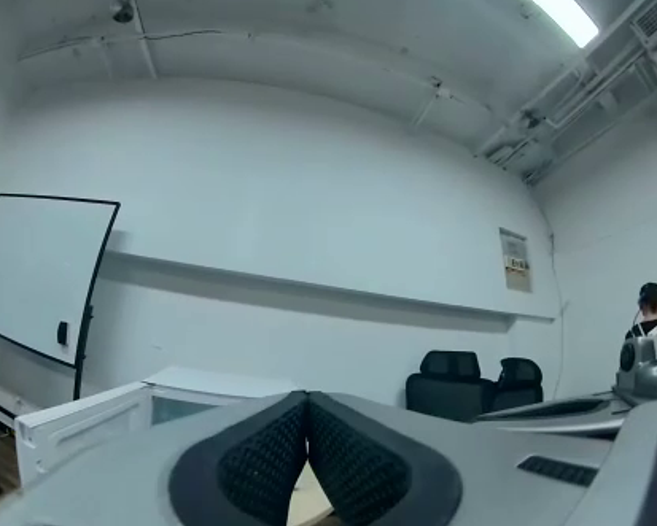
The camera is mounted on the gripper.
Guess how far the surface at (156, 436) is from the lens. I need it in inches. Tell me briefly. The surface at (156, 436) appears at a camera distance of 2.1 in.
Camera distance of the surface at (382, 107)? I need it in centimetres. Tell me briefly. Seen from the camera, the surface at (382, 107) lies at a depth of 183.8 cm.
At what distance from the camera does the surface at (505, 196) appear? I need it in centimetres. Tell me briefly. In this image, the depth of the surface at (505, 196) is roughly 207.9 cm.
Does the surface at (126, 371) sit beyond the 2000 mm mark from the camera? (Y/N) N.
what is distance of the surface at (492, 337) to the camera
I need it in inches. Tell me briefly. The z-distance from the camera to the surface at (492, 337) is 65.3 in.
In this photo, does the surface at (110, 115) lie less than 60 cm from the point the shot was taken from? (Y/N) N.
